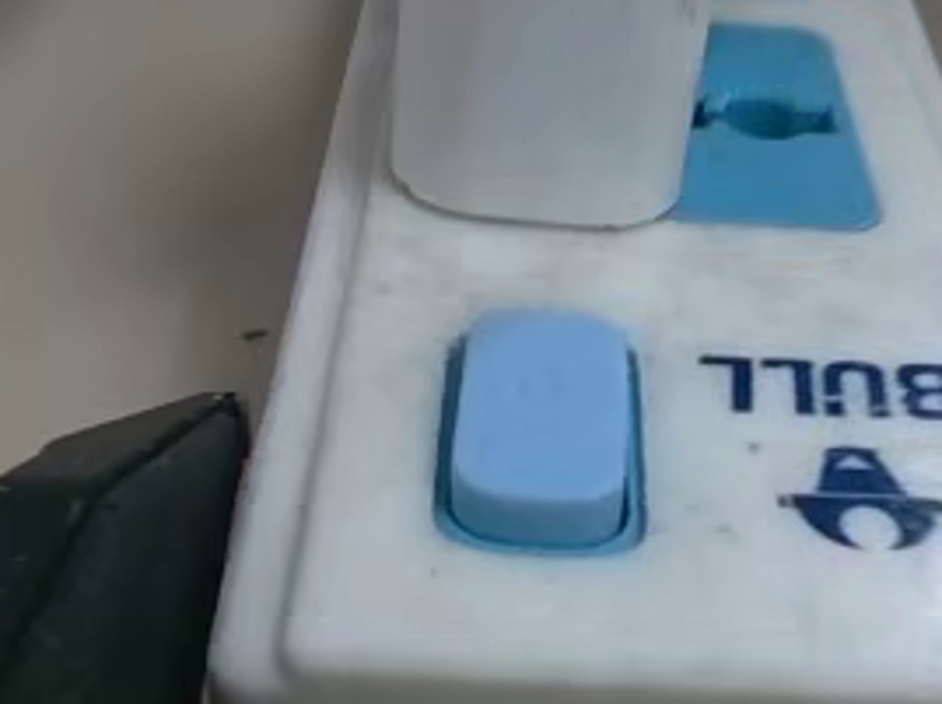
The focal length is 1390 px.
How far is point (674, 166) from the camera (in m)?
0.109
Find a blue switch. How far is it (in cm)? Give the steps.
Position in the image: (544, 387)
Endpoints: (442, 430), (635, 430)
Apparent size = 635 - 442 = 193 px
True size ≈ 1.2 cm
Distance = focal length · true size / apparent size = 1390 · 1.2 / 193 = 8.6 cm
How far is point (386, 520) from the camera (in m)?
0.088
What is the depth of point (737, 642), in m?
0.081
